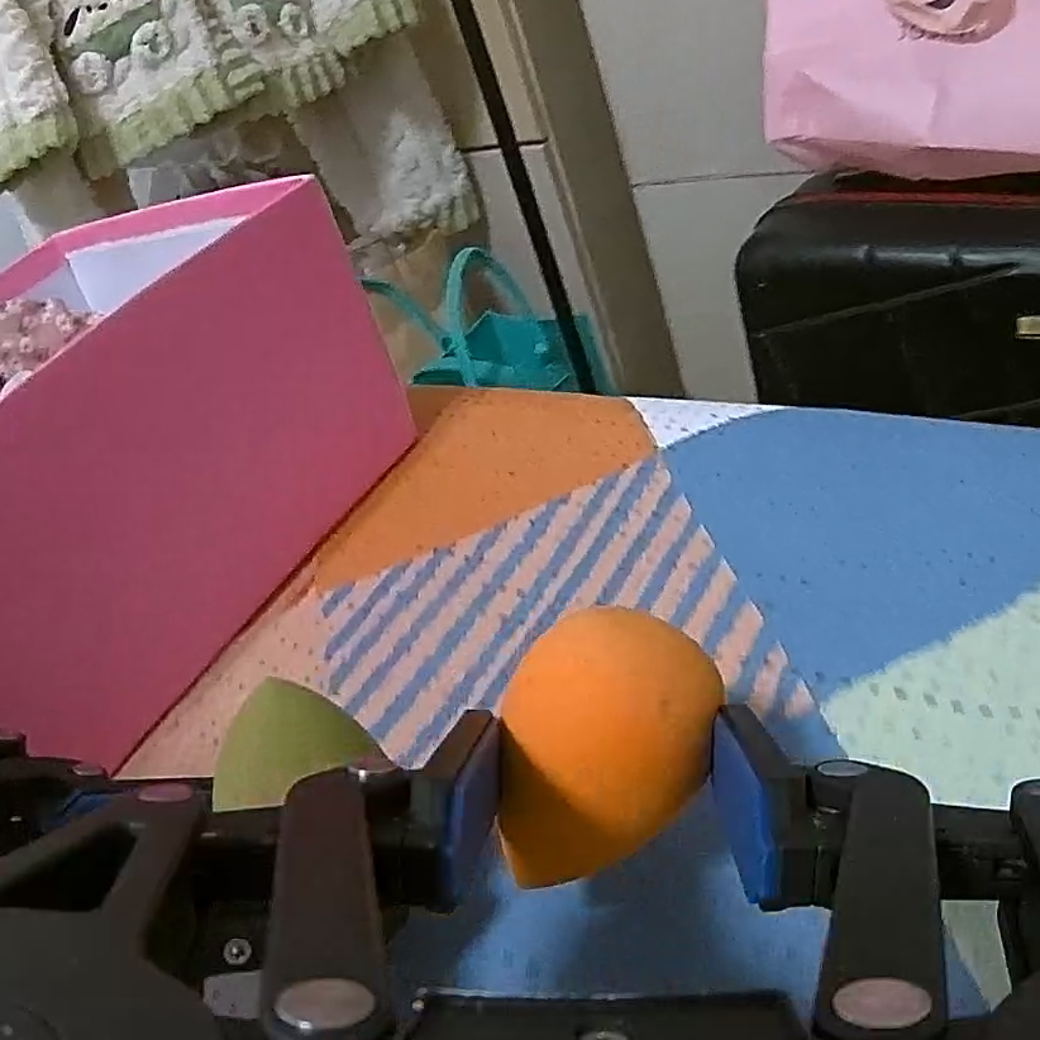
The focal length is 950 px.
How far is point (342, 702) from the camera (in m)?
0.253
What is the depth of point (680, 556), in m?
0.265
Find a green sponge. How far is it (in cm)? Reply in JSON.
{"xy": [289, 735], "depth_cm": 16.4}
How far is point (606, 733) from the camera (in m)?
0.142
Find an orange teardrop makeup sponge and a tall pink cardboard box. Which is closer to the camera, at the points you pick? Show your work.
Orange teardrop makeup sponge: at (612, 701), depth: about 14.3 cm
Tall pink cardboard box: at (71, 563), depth: about 23.3 cm
Depths: 14.3 < 23.3
Answer: orange teardrop makeup sponge
